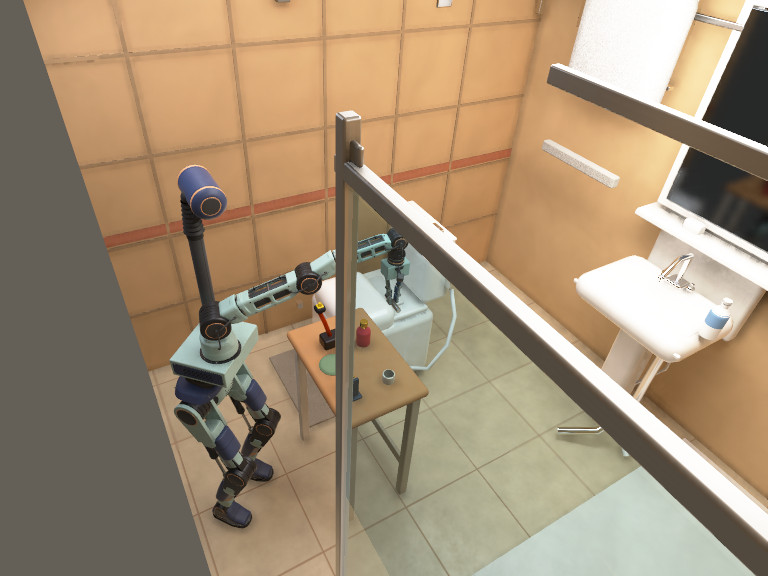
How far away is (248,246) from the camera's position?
301.6cm

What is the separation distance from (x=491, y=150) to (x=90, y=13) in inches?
96.01

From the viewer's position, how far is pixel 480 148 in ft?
11.522

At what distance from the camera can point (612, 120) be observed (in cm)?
291.2

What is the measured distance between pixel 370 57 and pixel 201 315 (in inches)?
66.20

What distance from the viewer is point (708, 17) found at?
2244 millimetres

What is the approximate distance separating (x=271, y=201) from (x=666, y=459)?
273.9 centimetres

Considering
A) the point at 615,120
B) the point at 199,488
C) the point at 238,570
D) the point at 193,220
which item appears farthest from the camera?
the point at 615,120

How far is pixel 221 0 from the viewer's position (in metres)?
2.225

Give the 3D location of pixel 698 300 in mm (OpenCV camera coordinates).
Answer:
(1499, 60, 2486)

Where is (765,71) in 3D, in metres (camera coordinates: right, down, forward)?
(1.546, -0.877, 2.113)

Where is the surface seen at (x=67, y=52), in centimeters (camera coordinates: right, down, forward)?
(-124.8, -92.9, 205.7)

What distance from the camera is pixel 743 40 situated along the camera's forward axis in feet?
7.053

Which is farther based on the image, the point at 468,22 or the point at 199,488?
the point at 468,22

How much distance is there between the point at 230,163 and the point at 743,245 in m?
2.487

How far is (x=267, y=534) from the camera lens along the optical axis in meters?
2.453

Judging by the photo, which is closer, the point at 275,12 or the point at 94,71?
the point at 94,71

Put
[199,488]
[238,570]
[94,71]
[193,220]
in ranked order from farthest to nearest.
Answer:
[199,488] > [238,570] > [94,71] > [193,220]

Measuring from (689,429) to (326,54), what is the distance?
2902 mm

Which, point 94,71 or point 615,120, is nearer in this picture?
point 94,71

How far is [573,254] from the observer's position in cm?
343.8

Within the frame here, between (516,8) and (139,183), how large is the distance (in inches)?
90.24

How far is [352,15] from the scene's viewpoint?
2.549 metres
